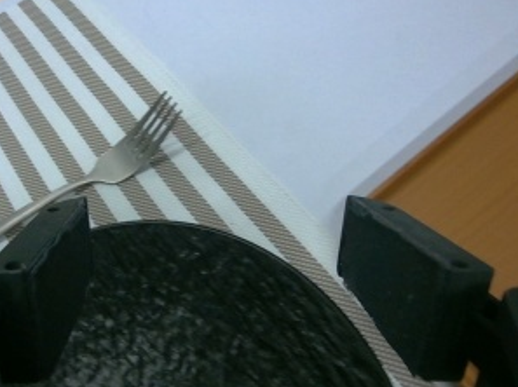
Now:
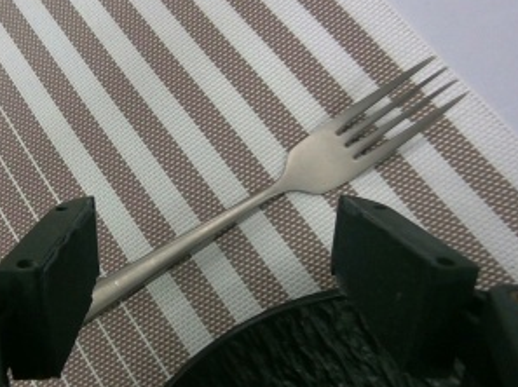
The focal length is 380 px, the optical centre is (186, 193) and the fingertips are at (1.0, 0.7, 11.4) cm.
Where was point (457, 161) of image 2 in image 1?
[203, 161]
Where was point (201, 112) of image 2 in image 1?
[42, 129]
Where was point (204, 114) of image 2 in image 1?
[44, 130]
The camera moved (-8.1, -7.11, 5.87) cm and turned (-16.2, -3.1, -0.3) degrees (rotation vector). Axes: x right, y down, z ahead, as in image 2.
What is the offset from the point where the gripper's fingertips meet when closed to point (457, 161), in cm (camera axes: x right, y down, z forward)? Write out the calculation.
Same point in image 1: (203, 161)
Lens distortion: small
With the camera's turn undone = (203, 161) rotated by (16.2, 3.1, 0.3) degrees = (226, 47)
Shift in x = 226 - 457 = -231 px
Pixels from centre = 226 - 186 = 40 px
Depth = (focal length * move right - pixels from centre * move ahead) / shift = (380 * (-8.1) - 40 * 5.87) / (-231) = (-3078 - 234.8) / (-231) = -3312.8 / (-231) = 14.3 cm
Right of the camera ~ 10.3 cm
Down from the camera ~ -1.3 cm
Offset = (right, down, depth) - fingertips = (10.3, -1.3, 14.3) - (1.0, 0.7, 11.4) = (9.3, -2.0, 2.9) cm
Between the fingers? no
